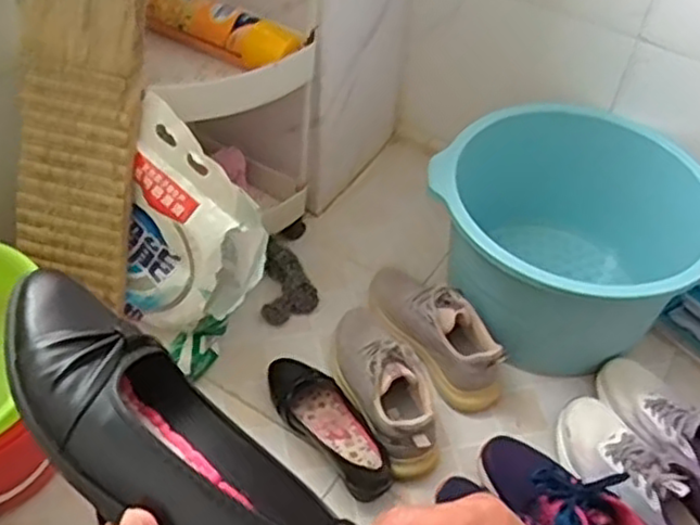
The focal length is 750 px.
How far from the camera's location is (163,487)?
1.108 feet

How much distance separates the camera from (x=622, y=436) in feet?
3.04

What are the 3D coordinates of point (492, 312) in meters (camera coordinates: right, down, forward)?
(0.194, 0.069, 1.027)

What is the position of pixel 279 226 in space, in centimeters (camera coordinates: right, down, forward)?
(-11.4, -5.8, 120.8)

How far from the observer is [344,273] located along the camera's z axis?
114.4 centimetres

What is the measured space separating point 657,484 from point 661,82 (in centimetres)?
55.0

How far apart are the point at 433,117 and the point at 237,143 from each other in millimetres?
360

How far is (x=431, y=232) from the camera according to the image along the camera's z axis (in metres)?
1.29

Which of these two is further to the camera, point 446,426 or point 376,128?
point 376,128

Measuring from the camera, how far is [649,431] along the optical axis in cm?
96.9

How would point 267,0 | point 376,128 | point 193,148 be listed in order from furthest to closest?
point 376,128
point 267,0
point 193,148

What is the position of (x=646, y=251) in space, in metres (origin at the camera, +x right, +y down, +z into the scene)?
(0.467, -0.018, 1.186)

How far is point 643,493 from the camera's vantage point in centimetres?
85.5

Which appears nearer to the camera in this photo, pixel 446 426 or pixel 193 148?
pixel 193 148

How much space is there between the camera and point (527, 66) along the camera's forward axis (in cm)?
118.3

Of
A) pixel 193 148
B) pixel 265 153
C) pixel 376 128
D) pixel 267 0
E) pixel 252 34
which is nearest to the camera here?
pixel 193 148

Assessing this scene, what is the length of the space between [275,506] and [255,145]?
0.87m

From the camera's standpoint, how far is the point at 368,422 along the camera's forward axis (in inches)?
36.59

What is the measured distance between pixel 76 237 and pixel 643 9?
31.15 inches

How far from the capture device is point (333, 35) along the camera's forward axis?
49.60 inches

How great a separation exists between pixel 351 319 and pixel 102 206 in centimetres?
37.2

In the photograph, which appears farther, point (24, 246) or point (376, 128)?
point (376, 128)

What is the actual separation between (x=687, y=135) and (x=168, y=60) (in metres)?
0.74
